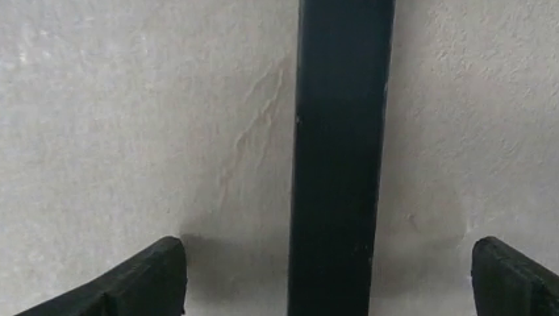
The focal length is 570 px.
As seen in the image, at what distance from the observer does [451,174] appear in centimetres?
15.0

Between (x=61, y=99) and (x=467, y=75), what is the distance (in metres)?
0.101

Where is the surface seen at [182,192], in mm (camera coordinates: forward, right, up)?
(152, -25, -9)

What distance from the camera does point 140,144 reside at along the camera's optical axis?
149 millimetres

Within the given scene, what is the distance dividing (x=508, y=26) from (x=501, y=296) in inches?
2.66

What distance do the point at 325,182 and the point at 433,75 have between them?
0.039 m

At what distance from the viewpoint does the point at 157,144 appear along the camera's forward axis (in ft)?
0.488

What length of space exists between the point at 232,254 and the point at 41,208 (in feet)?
0.165

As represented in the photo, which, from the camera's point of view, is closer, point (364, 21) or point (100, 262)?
point (364, 21)

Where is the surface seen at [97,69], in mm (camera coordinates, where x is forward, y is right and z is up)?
(144, -43, 21)

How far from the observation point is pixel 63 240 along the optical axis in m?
0.155

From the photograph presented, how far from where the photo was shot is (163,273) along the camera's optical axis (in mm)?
130

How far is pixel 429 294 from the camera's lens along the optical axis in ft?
0.522

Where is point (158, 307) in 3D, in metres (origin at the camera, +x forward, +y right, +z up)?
(0.125, -0.026, -0.032)

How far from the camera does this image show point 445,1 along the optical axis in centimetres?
14.0

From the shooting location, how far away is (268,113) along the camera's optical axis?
0.147 metres

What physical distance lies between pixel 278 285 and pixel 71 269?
0.055 m

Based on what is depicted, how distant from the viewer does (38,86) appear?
0.145 m

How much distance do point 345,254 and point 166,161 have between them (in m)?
0.052
